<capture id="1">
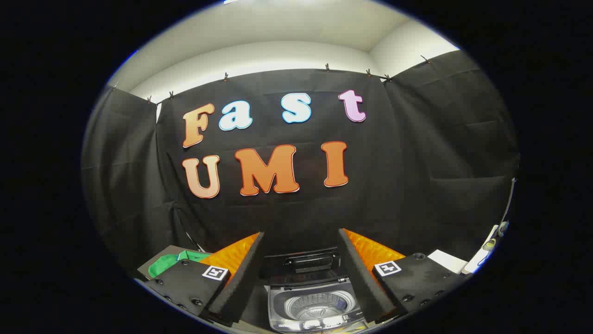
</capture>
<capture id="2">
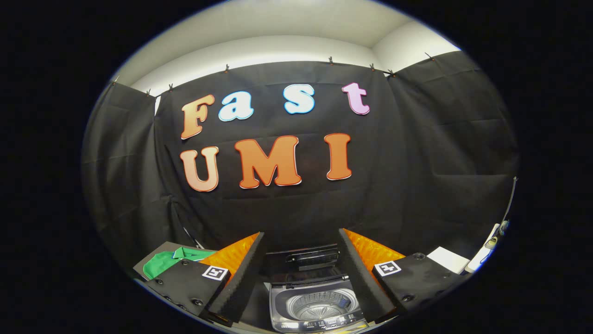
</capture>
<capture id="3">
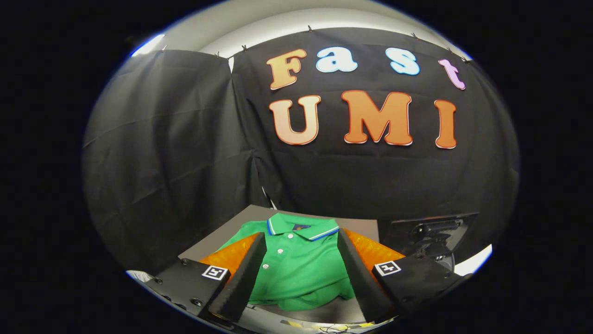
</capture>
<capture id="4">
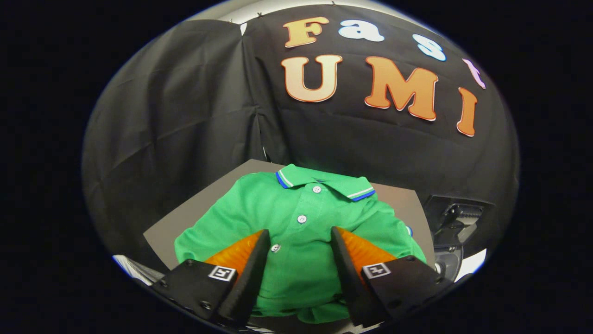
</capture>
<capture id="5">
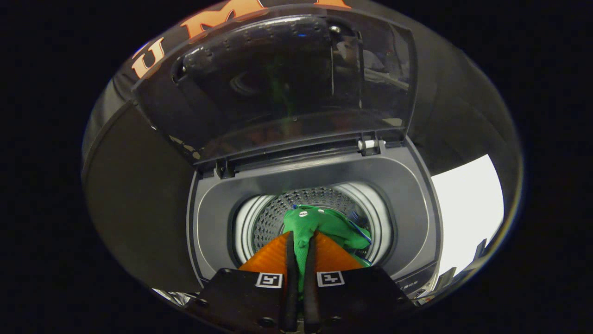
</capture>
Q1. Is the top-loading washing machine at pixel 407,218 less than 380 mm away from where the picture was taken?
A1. Yep.

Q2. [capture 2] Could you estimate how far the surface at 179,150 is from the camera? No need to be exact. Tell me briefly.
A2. Looks like 750 mm.

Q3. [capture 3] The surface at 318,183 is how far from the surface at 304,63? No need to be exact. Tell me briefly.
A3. About 851 mm apart.

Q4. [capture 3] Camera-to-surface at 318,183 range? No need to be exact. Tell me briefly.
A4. About 914 mm.

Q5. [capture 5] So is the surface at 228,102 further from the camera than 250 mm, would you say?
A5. Nope.

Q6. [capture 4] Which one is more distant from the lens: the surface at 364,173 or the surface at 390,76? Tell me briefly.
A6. It's the surface at 364,173.

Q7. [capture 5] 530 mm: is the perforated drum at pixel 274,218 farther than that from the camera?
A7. Nope.

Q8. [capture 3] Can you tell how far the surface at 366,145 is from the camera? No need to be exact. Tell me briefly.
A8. About 719 mm from the camera.

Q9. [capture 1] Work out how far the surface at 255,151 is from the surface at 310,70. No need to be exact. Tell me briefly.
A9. About 826 mm apart.

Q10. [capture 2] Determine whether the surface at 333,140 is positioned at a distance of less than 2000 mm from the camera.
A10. Yep.

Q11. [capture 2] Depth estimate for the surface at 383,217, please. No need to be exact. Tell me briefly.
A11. Around 955 mm.

